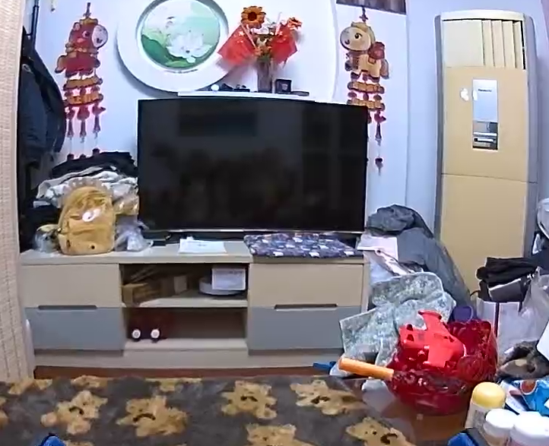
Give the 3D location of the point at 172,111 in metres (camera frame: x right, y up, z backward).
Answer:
(-0.472, 0.538, -2.139)

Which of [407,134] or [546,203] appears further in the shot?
[407,134]

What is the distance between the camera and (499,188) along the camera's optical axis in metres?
1.990

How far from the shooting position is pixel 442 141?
2140 mm

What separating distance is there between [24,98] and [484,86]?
2.123 m

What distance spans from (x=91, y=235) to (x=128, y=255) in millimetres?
179

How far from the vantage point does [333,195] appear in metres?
2.259

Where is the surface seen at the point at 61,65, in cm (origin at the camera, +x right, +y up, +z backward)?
(-107.7, 86.2, -217.2)

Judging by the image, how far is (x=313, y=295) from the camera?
1874mm

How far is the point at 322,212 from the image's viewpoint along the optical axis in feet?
7.385

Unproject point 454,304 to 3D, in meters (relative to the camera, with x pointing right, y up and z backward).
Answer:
(0.762, -0.321, -1.854)

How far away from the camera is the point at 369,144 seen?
2.417 metres

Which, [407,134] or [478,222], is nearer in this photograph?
[478,222]

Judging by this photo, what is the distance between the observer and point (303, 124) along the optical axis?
223.4 centimetres

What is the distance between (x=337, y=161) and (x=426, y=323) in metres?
1.515

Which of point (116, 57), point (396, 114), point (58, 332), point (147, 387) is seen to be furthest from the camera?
point (396, 114)

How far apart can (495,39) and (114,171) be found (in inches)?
74.30

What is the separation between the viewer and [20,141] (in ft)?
6.241

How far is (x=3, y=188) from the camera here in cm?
122.6

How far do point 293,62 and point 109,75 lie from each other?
93.3 cm

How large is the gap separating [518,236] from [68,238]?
1.950 meters

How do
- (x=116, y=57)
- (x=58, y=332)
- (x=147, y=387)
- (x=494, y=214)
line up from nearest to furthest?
(x=147, y=387) → (x=58, y=332) → (x=494, y=214) → (x=116, y=57)

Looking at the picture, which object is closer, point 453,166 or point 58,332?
point 58,332
